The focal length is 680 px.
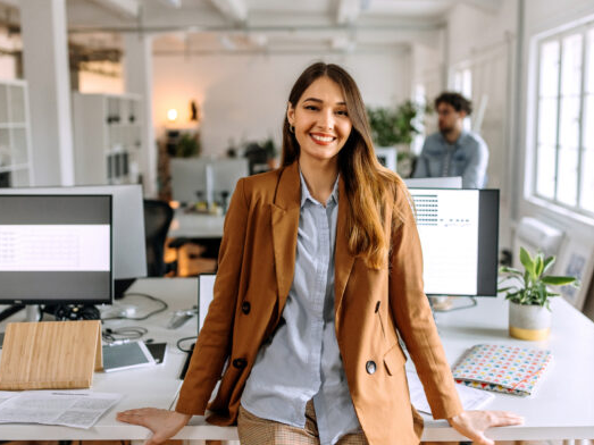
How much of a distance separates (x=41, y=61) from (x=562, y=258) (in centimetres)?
533

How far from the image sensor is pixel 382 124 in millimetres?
9256

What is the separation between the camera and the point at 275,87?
49.0 feet

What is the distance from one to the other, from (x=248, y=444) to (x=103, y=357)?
0.73 meters

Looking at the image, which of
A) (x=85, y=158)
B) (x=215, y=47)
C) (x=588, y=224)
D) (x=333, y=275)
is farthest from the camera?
(x=215, y=47)

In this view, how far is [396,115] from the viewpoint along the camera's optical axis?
1041 cm

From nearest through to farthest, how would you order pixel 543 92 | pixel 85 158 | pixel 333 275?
1. pixel 333 275
2. pixel 543 92
3. pixel 85 158

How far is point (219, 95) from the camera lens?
15.0 metres

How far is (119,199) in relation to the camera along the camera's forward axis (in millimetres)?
2625

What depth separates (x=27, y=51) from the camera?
697cm

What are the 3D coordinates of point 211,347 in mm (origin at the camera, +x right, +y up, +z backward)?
(-191, -282, -1534)

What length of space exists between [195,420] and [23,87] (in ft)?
20.7

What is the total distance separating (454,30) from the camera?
955 cm

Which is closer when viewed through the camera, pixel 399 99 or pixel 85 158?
pixel 85 158

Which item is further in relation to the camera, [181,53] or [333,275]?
[181,53]

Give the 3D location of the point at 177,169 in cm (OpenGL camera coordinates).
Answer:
(-99, 44, -569)

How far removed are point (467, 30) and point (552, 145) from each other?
11.2 feet

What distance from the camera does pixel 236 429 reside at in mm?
1565

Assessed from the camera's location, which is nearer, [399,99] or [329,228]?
[329,228]

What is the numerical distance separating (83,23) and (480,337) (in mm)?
9104

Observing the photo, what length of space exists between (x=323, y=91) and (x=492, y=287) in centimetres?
109

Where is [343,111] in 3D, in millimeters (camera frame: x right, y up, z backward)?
(103, 245, -1499)

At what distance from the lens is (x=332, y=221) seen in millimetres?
1541
